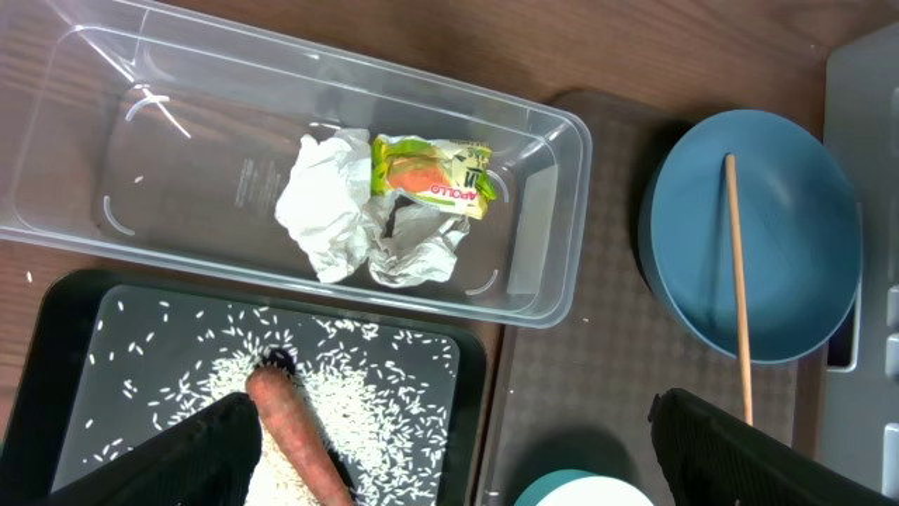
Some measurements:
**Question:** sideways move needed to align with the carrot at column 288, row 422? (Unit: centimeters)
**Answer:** left: 10.6

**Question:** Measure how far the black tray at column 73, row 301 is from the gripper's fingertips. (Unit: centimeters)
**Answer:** 30.8

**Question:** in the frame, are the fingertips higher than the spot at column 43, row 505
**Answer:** yes

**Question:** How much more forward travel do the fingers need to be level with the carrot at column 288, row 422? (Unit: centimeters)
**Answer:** 14.5

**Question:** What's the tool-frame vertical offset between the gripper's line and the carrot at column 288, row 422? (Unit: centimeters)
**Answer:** down: 15.5

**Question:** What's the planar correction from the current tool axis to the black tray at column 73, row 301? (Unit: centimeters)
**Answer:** left: 24.1; down: 8.2

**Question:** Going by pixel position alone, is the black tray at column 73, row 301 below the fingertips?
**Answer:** no

